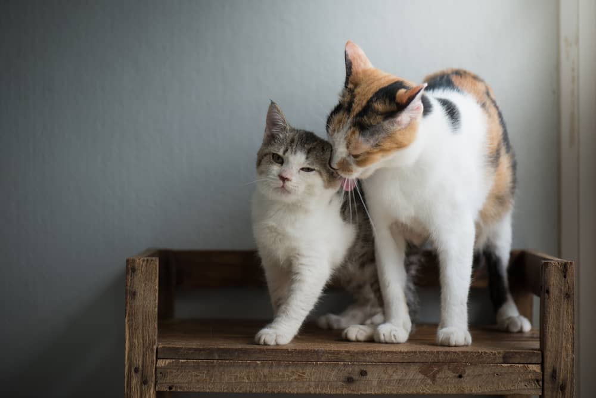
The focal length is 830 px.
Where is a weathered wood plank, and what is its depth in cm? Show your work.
Location: (339, 350)
Opposite edges: (160, 341), (539, 350)
Size in the image = √((539 − 160)² + (350 − 341)²) = 379 px
Actual size ≈ 36.4 cm
Depth = focal length × actual size / size in the image = 830 × 36.4 / 379 = 79.7 cm
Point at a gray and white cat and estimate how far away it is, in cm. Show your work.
Location: (311, 236)
Opposite edges: (275, 103), (347, 338)
Size in the image = √((347 − 275)² + (338 − 103)²) = 246 px
Actual size ≈ 25.4 cm
Depth = focal length × actual size / size in the image = 830 × 25.4 / 246 = 85.7 cm
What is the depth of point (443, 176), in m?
0.818
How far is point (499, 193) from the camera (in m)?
0.908
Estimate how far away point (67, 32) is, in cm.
100.9
